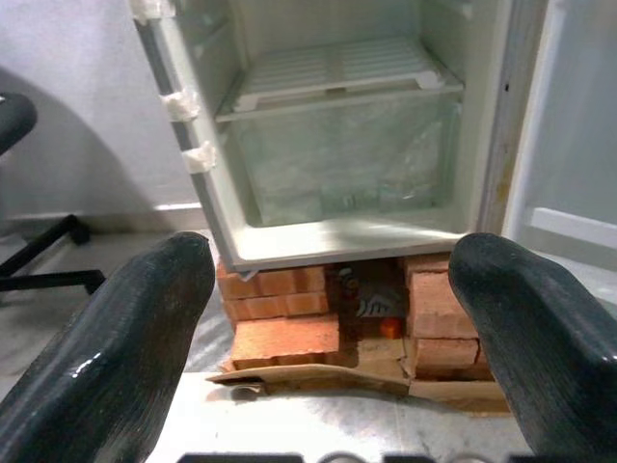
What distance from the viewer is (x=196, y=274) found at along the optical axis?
0.091 m

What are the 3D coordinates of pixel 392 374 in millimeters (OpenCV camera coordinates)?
(154, 273, 732)

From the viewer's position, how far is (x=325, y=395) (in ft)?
2.387

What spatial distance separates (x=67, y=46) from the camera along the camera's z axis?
0.896 metres

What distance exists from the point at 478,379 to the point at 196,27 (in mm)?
722

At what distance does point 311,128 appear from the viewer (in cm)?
62.6

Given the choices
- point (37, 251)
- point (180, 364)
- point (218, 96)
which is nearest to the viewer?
point (180, 364)

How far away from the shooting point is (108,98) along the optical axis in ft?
3.163

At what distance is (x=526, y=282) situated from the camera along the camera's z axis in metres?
0.071

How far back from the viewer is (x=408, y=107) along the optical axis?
1.971 ft

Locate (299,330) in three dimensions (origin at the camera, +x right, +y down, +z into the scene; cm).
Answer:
(-2.3, 19.8, 77.0)

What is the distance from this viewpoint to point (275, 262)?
0.694 meters

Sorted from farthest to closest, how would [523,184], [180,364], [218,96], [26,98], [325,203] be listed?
[26,98] > [325,203] > [218,96] > [523,184] > [180,364]

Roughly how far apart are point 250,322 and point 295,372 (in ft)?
0.485

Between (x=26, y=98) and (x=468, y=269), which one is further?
(x=26, y=98)

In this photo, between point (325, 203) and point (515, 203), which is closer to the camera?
point (515, 203)

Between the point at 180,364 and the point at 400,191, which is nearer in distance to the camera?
the point at 180,364

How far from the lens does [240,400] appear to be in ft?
2.435

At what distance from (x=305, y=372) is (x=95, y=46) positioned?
0.861 metres

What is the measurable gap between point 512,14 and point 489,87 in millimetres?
89

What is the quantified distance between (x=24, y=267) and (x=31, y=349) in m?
0.304

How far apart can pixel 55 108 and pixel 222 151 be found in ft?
2.148

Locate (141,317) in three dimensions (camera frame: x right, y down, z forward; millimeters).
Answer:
(-28, 14, 64)
